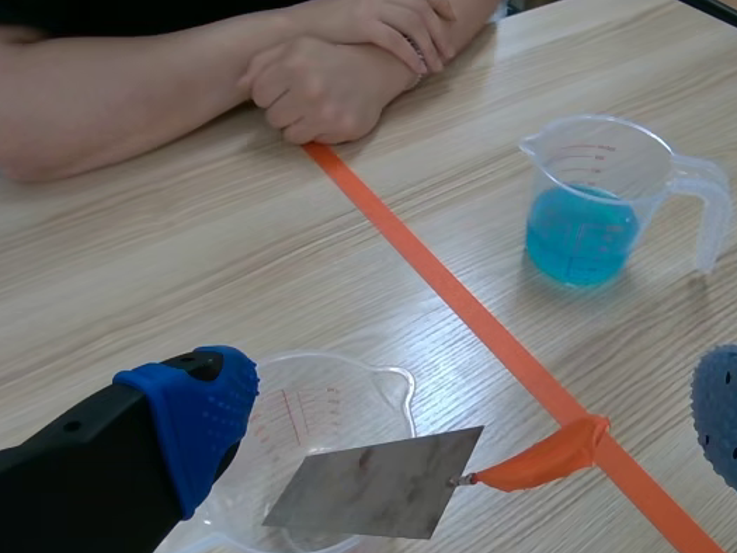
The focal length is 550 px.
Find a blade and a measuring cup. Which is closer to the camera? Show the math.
Blade: pixel (390, 489), depth ≈ 21.1 cm
Measuring cup: pixel (605, 173), depth ≈ 40.0 cm
Depths: 21.1 < 40.0
Closer to the camera: blade
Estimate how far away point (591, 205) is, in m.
0.331
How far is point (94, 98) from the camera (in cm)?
41.3
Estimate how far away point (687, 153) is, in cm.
49.7
